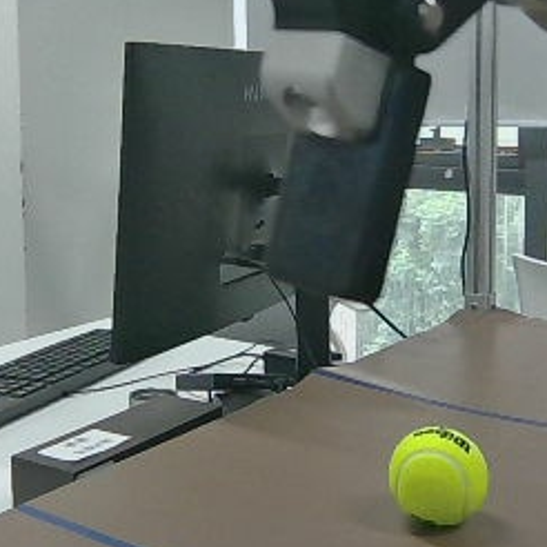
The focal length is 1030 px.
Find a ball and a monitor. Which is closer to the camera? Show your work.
Ball: pixel (439, 474), depth ~ 69.7 cm
Monitor: pixel (207, 141), depth ~ 110.8 cm
Comparison: 69.7 < 110.8
Closer to the camera: ball
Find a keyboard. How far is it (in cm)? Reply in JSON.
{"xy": [5, 392], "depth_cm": 130.0}
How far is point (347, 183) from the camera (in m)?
0.17
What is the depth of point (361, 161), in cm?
17.3
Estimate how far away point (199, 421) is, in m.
1.05
